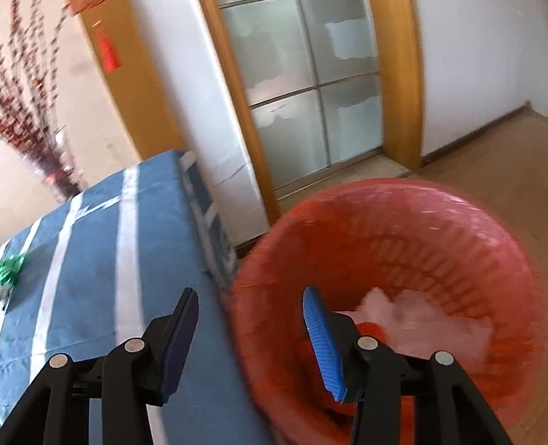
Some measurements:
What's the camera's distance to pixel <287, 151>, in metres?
1.399 metres

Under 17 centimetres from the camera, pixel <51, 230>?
no

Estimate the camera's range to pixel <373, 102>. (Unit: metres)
1.438 metres

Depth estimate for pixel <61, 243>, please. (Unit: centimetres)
32.2 centimetres

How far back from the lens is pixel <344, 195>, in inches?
11.1 inches

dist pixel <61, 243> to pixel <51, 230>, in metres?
0.088 metres

